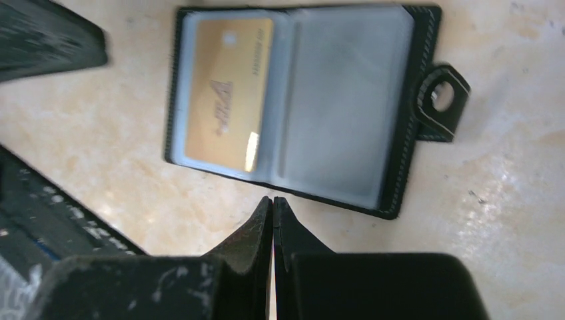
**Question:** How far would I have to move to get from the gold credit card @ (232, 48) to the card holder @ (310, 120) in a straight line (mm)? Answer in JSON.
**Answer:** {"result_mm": 64}

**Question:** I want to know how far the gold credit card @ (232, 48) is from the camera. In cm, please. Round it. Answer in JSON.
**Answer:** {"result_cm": 17}

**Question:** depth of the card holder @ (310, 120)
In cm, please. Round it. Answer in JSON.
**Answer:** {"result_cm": 15}

